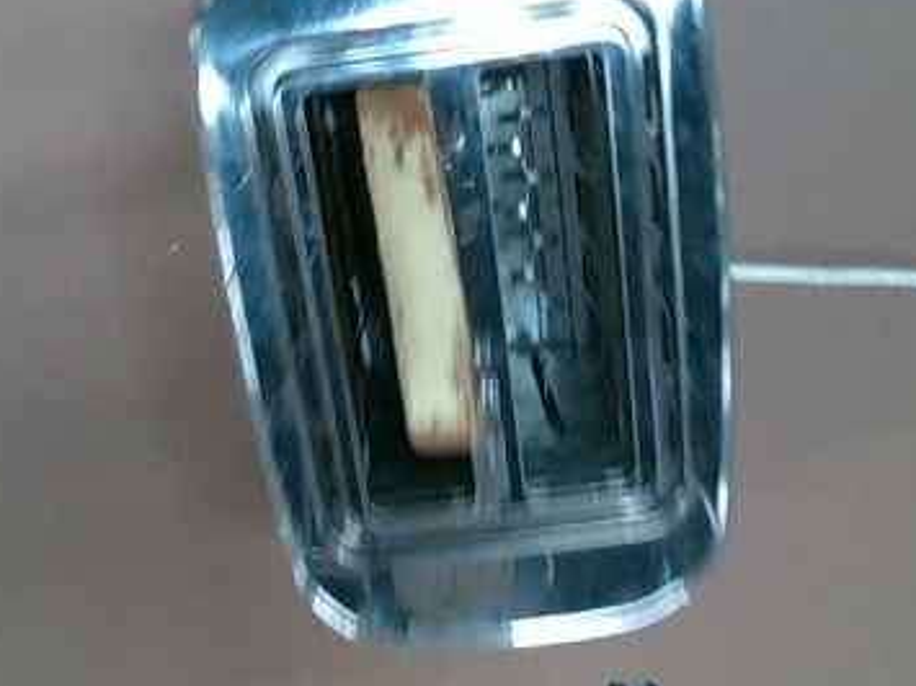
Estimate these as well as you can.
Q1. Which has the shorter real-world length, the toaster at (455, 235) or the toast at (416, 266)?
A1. toast

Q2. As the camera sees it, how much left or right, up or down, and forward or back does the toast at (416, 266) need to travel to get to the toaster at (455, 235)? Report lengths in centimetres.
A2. right 1.2, up 0.9, forward 0.2

